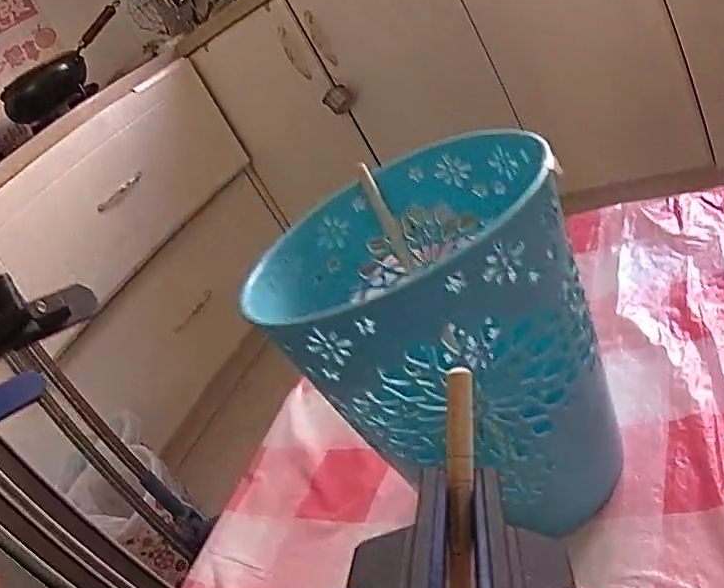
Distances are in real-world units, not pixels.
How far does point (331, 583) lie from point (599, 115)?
1071mm

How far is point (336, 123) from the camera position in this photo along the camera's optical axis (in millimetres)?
1413

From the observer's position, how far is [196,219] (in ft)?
4.824

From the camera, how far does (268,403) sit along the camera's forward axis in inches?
54.44

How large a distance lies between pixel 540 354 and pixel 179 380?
129.1 centimetres

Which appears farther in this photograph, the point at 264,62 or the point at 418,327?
the point at 264,62

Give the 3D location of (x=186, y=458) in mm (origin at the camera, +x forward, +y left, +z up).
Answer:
(1387, 425, -379)

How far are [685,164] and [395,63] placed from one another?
63.6 centimetres

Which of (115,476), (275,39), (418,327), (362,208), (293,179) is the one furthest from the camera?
(293,179)

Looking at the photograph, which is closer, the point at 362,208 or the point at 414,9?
the point at 362,208

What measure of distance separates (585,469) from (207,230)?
136.6 cm

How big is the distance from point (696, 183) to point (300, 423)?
3.373 ft

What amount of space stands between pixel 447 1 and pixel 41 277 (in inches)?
37.64

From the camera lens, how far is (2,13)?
5.186 feet

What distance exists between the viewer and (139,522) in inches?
32.08

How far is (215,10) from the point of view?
1707 millimetres

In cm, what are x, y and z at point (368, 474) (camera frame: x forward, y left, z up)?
(36.3, -0.2, -10.9)

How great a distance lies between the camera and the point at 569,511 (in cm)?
24.8

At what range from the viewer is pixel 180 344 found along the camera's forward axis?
1.400 meters

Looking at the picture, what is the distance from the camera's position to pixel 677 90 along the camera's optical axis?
1002mm

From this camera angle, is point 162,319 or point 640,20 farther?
point 162,319

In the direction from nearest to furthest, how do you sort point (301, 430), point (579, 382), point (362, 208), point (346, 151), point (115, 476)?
point (579, 382), point (362, 208), point (301, 430), point (115, 476), point (346, 151)

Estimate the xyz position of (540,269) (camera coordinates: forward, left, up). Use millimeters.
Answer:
(198, -59, 9)
